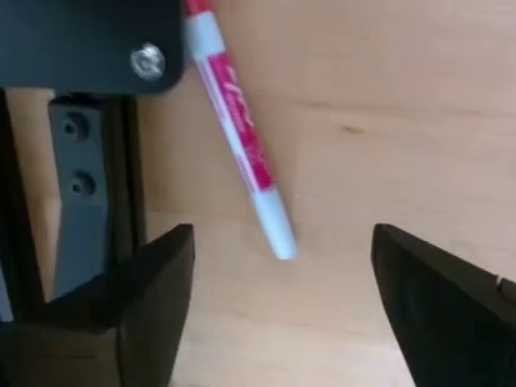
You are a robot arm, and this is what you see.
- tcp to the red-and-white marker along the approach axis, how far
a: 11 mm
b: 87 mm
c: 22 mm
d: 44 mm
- d
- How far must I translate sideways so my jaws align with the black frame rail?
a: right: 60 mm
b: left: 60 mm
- b
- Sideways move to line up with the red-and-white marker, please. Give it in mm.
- Left: 10 mm
